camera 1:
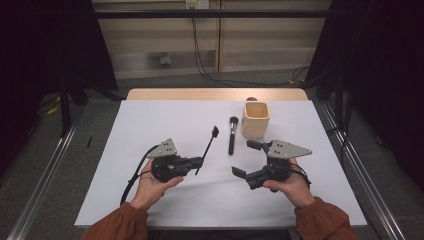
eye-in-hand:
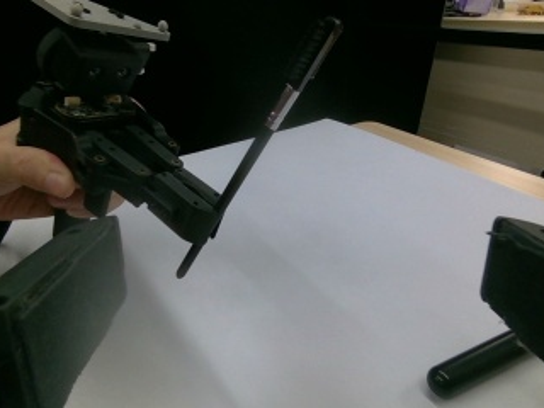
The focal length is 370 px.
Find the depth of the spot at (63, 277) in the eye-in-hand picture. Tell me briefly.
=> Depth: 2.6 inches.
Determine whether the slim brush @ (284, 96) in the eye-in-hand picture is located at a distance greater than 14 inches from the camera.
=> nope
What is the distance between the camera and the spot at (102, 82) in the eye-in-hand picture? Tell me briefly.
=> Around 8.5 inches.
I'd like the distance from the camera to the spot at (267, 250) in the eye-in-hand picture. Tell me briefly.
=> Approximately 13.1 inches.
